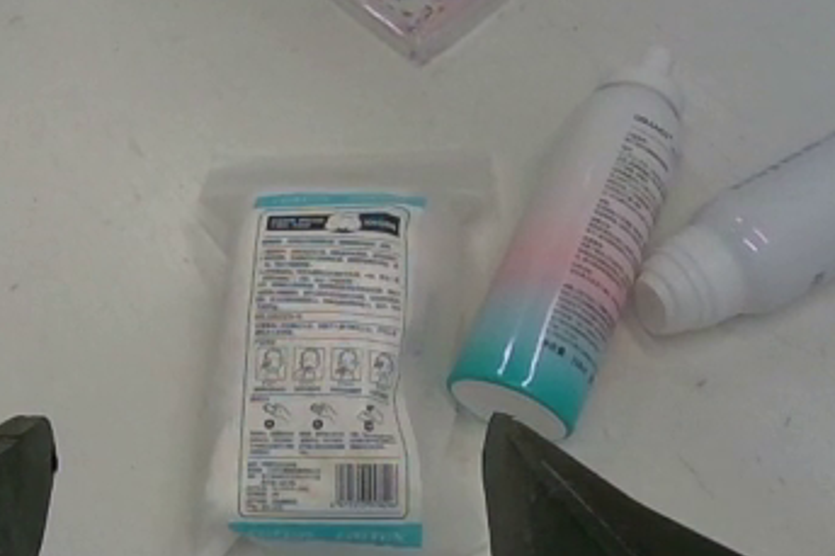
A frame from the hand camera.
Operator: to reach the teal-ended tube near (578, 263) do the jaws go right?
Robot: yes
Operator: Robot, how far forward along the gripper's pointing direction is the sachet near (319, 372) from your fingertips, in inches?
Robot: 4.1 inches
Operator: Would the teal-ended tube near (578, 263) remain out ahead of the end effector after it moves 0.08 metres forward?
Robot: yes
